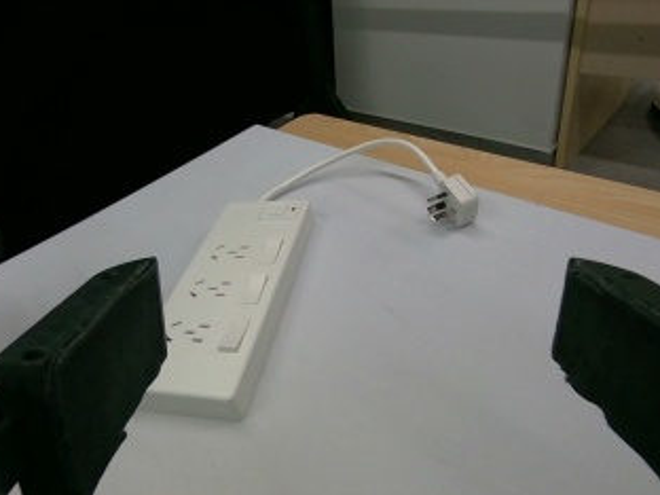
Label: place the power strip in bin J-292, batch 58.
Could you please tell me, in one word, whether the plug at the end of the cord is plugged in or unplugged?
Unplugged
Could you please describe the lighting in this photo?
The lighting is rather dim, with a very dark area at the upper left.
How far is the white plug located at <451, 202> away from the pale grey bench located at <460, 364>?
151 millimeters.
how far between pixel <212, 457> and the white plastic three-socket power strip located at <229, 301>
110 millimeters.
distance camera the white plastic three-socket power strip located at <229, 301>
341 millimeters.
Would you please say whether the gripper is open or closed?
The gripper is open, with its two dark jaws wide apart.
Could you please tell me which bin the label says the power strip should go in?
Bin J-292
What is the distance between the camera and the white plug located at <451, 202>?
391 millimeters.
